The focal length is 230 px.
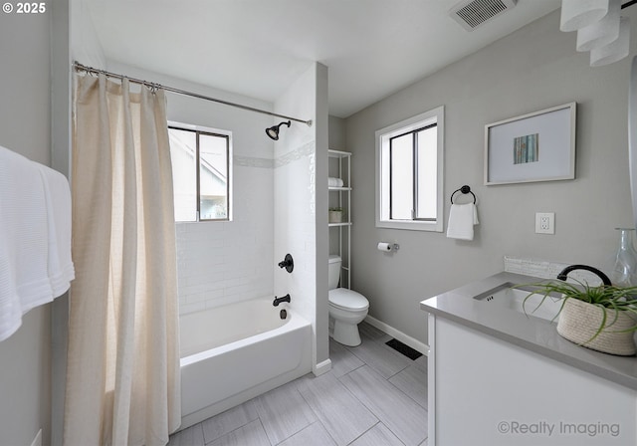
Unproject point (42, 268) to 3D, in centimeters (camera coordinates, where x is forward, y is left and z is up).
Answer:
(60, 71, -12)

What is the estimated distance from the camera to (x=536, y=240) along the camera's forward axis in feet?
4.78

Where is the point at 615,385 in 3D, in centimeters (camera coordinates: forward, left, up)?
(62, -79, -43)

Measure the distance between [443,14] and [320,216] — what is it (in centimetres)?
148

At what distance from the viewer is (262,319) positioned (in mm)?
2342

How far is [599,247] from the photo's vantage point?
1.25m

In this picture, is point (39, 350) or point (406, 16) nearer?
point (39, 350)

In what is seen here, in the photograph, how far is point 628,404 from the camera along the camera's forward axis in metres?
0.60

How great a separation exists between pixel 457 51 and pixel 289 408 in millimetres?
2776

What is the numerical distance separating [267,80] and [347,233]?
183cm

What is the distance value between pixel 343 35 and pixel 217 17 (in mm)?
796

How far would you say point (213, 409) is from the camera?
1.50 metres

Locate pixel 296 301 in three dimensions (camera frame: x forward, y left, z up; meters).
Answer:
(2.12, 0.20, -0.71)

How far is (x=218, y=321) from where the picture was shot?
7.14 ft

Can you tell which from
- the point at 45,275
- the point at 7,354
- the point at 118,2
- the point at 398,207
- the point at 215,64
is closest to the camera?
the point at 45,275

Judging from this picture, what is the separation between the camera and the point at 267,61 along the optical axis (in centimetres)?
182

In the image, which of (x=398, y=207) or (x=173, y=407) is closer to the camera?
(x=173, y=407)

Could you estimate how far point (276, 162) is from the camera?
8.03 ft

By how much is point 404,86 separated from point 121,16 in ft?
7.02

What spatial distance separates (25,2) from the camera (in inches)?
33.4

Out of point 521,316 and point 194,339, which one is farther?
point 194,339

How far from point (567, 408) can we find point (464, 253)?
4.04ft

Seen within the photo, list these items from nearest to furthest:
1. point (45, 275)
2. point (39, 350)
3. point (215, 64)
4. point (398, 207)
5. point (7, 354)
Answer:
point (45, 275) → point (7, 354) → point (39, 350) → point (215, 64) → point (398, 207)
